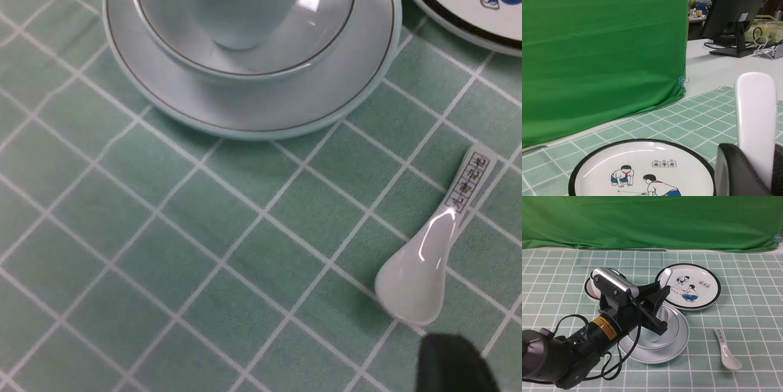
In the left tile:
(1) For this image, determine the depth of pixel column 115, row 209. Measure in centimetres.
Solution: Roughly 39.8 cm
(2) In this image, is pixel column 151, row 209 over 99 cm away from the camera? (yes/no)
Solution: No
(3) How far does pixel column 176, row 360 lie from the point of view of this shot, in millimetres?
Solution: Roughly 371 mm
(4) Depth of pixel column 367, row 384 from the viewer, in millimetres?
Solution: Roughly 371 mm
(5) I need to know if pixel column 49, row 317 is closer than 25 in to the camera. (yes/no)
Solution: Yes
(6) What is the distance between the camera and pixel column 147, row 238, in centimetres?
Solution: Roughly 39.3 cm
